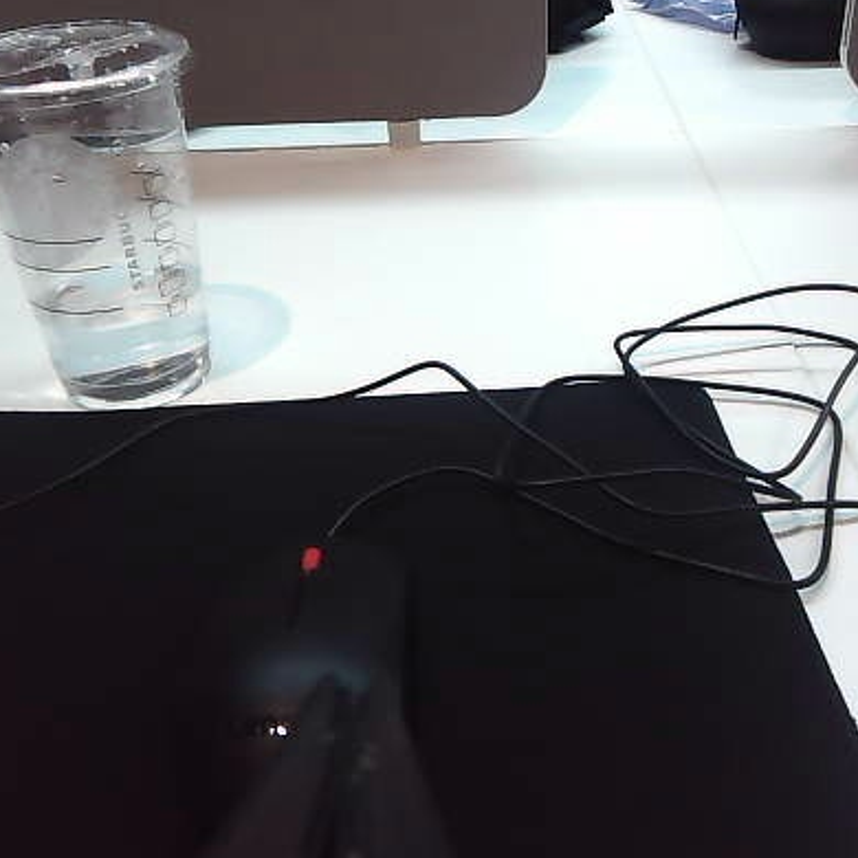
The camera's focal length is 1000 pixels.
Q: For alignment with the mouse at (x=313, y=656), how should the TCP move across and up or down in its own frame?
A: 2.9 centimeters left and 12.4 centimeters down.
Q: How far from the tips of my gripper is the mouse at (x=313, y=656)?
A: About 17.0 centimeters.
